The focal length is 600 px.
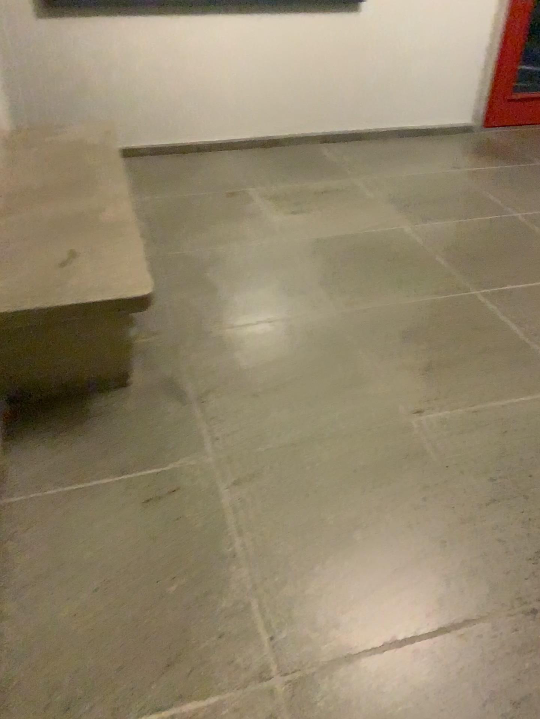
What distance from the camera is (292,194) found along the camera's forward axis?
11.7 ft

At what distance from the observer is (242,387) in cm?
214

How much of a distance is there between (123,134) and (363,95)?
168 centimetres

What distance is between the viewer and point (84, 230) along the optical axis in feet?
6.87

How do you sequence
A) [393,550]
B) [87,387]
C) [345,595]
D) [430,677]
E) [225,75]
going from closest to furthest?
1. [430,677]
2. [345,595]
3. [393,550]
4. [87,387]
5. [225,75]

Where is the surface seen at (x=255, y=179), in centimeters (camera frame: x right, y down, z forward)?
(-8, -107, 371)

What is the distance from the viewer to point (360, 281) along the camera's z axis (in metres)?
2.77

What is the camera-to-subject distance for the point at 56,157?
2701 millimetres

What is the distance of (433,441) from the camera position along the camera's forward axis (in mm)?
1946

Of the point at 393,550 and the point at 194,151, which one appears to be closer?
the point at 393,550

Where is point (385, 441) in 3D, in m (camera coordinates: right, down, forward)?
(0.38, 0.29, 1.95)

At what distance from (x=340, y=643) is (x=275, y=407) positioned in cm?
83

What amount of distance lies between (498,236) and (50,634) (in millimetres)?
2792

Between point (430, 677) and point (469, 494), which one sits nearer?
point (430, 677)

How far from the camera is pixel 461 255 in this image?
2994 mm

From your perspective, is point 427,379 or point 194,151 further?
point 194,151

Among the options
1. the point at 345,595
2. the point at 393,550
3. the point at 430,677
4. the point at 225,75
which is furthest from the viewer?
the point at 225,75

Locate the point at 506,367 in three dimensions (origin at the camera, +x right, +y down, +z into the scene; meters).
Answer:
(0.90, 0.06, 2.27)

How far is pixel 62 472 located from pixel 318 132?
3258mm

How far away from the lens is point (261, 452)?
189 cm

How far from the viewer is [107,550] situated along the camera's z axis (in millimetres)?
1595

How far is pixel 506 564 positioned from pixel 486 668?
0.98 ft

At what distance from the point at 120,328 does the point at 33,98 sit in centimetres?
238
